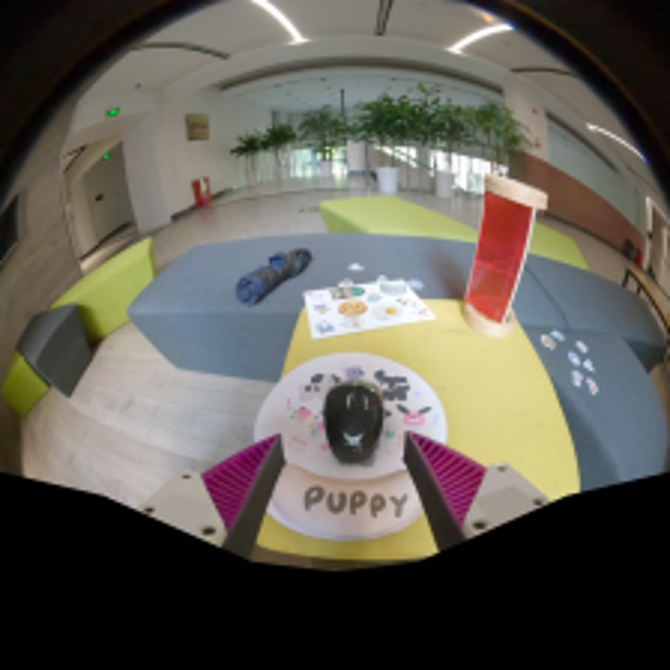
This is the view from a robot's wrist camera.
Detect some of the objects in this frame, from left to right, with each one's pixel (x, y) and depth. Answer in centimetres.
1. red fire extinguisher box: [201, 189]; 416.9 cm
2. green potted plant: [246, 148]; 480.9 cm
3. dark blue folded umbrella: [252, 288]; 55.9 cm
4. green potted plant: [279, 139]; 468.4 cm
5. white round placemat: [291, 411]; 30.3 cm
6. green potted plant: [321, 130]; 448.5 cm
7. black computer mouse: [354, 408]; 25.0 cm
8. white plant pot: [387, 177]; 321.6 cm
9. green potted plant: [387, 124]; 270.5 cm
10. green upholstered bench: [390, 216]; 105.3 cm
11. white plant pot: [444, 180]; 321.6 cm

